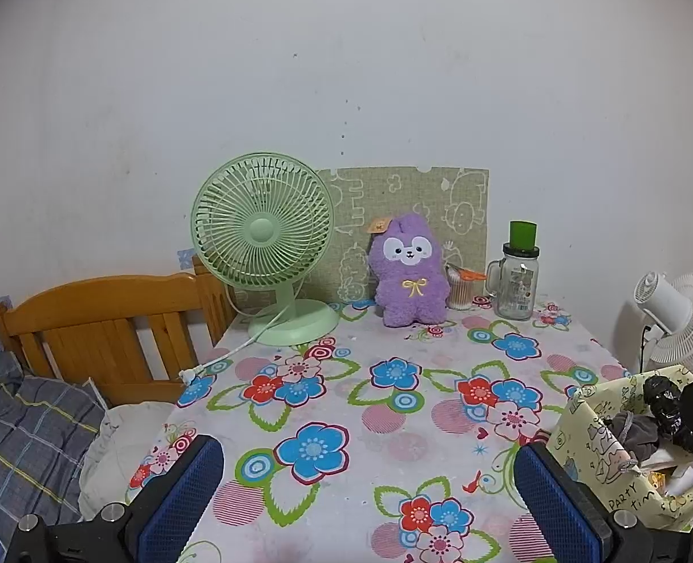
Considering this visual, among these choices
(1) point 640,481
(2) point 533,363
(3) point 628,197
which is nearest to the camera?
(1) point 640,481

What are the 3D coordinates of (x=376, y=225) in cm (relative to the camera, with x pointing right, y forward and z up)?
(5.8, 69.2, 11.2)

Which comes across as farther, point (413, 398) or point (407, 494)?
point (413, 398)

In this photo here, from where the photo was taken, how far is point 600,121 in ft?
2.020

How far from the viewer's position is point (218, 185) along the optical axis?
0.473 m

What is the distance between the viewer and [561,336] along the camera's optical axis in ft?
1.792

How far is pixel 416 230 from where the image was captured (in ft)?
2.218

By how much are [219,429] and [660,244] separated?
1.129 m

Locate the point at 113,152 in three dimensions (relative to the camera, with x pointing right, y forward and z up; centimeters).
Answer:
(-54.4, 65.6, 32.7)

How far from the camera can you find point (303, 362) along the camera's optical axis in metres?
0.538

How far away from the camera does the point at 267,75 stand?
24.42 inches

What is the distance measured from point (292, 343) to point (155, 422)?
29.4 cm

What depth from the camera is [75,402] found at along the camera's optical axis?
695 mm

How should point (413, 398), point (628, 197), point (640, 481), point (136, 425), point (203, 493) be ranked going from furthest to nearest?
1. point (628, 197)
2. point (136, 425)
3. point (413, 398)
4. point (640, 481)
5. point (203, 493)

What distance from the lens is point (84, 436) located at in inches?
24.33

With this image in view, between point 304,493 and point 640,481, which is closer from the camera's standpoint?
point 640,481

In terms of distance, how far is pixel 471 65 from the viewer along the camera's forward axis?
60.5 centimetres

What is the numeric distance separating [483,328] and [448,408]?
240 millimetres

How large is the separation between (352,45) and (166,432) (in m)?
0.749

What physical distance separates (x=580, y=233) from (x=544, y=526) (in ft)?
2.739

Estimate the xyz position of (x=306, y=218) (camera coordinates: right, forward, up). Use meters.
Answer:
(-0.059, 0.506, 0.092)

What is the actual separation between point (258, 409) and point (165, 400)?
0.557 metres

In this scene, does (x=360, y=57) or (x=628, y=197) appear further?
(x=628, y=197)
